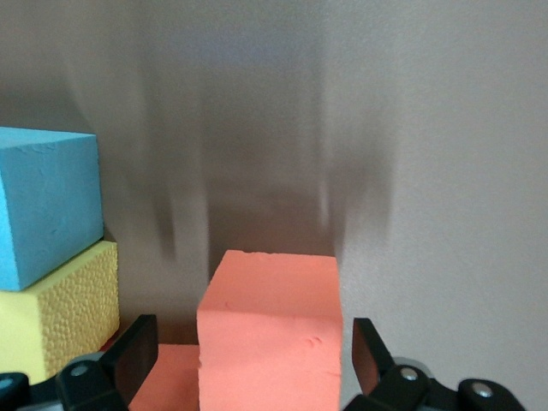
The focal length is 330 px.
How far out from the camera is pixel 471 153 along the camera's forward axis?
163mm

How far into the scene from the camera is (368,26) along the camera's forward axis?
151 millimetres

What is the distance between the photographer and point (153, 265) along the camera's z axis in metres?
0.20

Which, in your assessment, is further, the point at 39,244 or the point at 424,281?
the point at 424,281

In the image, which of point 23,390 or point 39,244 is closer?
point 23,390

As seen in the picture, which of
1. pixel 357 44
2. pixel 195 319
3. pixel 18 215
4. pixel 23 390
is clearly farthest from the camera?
pixel 195 319

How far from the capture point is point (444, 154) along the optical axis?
16.4 cm

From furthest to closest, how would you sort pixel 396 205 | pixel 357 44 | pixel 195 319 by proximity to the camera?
1. pixel 195 319
2. pixel 396 205
3. pixel 357 44

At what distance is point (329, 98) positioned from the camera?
161mm

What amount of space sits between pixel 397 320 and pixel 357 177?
8.9cm

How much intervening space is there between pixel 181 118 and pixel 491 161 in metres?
0.16

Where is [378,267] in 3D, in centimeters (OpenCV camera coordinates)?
(5.6, 3.3, 18.5)

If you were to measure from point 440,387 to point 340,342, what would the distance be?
0.04m

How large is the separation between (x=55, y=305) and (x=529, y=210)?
0.24 meters

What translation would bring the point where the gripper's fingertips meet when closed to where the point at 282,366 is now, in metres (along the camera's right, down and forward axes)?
(0.013, 0.002, -0.028)

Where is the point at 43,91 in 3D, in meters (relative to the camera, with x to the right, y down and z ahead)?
(-0.121, -0.061, 0.171)

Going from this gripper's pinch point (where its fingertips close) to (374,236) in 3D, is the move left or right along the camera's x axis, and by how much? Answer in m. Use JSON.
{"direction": "right", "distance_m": 0.063}

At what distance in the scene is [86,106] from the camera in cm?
17.2

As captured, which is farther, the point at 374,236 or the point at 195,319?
the point at 195,319

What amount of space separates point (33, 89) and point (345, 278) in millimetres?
195

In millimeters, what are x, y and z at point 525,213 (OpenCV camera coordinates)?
(128, 2, 170)

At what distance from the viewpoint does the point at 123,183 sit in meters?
0.18

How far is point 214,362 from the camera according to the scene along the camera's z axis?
138 millimetres

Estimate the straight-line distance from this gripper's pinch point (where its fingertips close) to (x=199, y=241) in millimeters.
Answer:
61

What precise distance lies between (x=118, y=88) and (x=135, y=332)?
11.9 centimetres

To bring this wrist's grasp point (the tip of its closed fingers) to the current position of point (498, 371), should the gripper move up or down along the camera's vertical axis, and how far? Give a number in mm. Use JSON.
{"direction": "down", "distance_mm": 35}

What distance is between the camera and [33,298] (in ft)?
0.45
